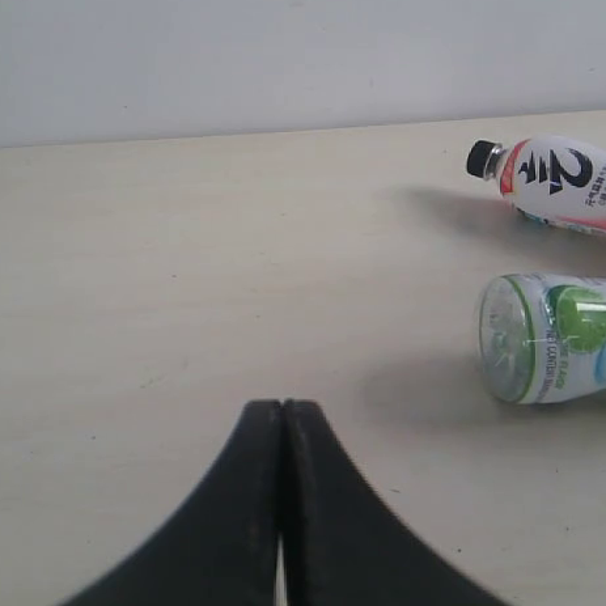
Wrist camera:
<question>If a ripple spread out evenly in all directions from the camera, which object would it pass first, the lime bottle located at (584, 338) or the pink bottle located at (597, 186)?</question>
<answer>The lime bottle.</answer>
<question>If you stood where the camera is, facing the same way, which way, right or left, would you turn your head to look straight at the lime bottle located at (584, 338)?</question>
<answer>Right.</answer>
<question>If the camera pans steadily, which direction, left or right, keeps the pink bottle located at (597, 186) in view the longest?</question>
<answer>Right.</answer>
